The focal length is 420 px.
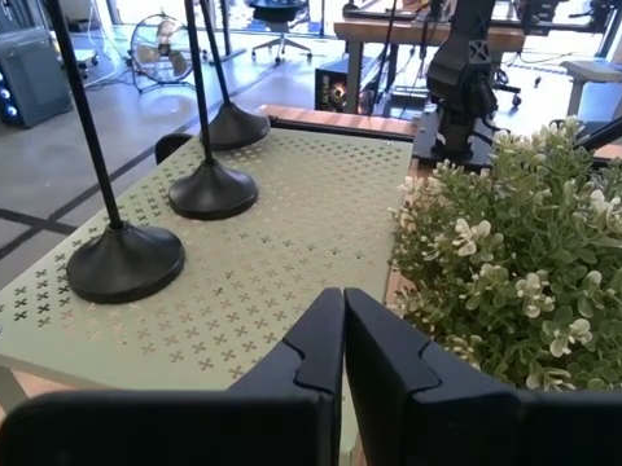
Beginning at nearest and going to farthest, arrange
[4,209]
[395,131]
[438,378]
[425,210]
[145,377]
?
[438,378]
[145,377]
[425,210]
[395,131]
[4,209]

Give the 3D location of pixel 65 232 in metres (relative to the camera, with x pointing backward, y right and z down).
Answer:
(-2.070, -1.229, -0.004)

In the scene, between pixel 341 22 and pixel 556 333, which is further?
pixel 341 22

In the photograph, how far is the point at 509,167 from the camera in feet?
0.741

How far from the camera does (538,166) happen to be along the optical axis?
233 mm

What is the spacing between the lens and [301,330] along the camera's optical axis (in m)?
0.080

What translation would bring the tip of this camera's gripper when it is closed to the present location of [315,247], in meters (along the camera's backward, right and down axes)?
(-0.187, -0.006, -0.010)

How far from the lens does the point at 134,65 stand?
3.934 m

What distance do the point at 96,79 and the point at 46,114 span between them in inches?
41.55

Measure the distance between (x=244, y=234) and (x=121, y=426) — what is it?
10.86 inches

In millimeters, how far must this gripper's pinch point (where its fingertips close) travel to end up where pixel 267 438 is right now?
75

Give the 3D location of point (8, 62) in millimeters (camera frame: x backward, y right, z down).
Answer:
(-2967, -2176, -1226)

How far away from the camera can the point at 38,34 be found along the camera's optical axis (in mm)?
3232

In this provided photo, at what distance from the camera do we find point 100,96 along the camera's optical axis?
378.4 centimetres

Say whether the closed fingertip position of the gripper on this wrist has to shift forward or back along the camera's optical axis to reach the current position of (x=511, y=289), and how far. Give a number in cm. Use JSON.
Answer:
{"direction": "forward", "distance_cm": 9.1}

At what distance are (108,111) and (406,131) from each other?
332.8 cm

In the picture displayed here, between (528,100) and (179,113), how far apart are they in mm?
2895

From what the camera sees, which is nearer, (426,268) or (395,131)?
(426,268)

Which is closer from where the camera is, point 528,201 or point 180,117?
point 528,201

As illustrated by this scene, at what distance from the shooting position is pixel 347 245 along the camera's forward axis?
300mm

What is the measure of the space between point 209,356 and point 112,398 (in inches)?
7.52

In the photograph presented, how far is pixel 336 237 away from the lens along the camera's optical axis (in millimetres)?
307

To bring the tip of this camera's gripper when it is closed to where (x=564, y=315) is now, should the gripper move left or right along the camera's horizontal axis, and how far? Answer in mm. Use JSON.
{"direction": "right", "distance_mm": 106}

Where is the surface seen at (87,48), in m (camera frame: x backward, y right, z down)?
(-4.667, -2.517, -2.079)

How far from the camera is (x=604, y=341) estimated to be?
197 mm

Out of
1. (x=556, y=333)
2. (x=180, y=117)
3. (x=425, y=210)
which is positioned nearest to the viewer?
(x=556, y=333)

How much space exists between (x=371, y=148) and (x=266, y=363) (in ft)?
1.248
